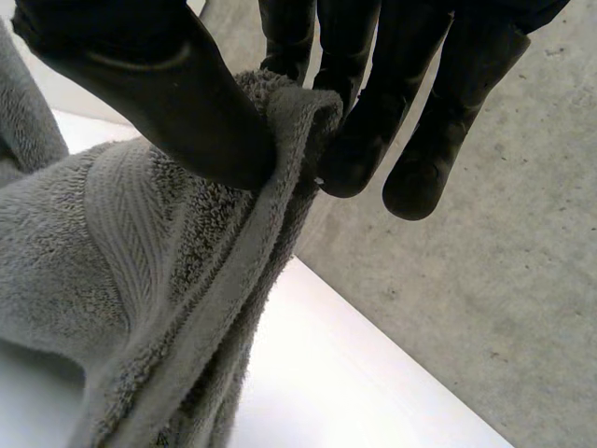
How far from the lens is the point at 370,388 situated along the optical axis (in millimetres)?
552

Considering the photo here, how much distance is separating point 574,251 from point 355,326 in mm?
380

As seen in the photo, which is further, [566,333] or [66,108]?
[66,108]

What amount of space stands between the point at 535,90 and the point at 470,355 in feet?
1.540

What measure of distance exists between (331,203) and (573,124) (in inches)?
17.06

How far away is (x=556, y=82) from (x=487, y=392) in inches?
21.17

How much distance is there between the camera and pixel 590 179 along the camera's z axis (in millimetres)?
571

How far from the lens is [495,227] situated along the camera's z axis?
63.5 centimetres

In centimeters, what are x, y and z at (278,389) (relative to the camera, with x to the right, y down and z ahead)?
(-2.1, 21.1, 45.7)

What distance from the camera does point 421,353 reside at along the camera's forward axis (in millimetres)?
699

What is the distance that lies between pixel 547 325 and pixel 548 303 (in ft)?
0.118

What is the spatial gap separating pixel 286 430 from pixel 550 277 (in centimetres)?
48.8

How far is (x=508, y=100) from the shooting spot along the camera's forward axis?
621 mm

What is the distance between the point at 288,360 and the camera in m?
0.507

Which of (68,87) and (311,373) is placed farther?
(68,87)

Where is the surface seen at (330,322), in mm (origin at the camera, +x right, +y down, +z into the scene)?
(63, 180, 650)

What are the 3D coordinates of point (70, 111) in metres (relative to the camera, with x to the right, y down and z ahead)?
(-0.510, -0.248, 0.827)

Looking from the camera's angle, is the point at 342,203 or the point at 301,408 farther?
the point at 342,203

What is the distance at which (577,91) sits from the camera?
1.890 feet

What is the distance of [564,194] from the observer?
58.7 centimetres

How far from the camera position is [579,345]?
22.87 inches
